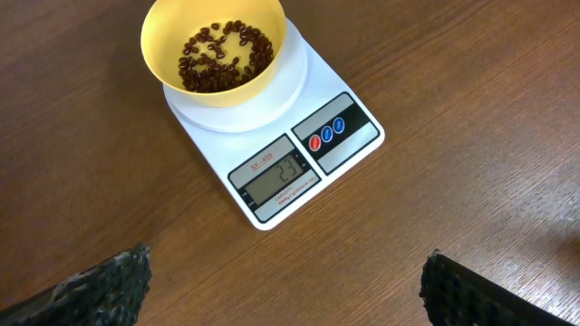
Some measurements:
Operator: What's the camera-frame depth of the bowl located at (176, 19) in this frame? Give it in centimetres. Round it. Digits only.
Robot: 27
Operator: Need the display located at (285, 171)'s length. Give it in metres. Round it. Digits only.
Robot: 0.05
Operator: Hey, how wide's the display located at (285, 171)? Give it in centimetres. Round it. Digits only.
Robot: 2
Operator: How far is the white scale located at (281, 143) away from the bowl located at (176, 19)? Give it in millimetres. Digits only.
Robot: 148
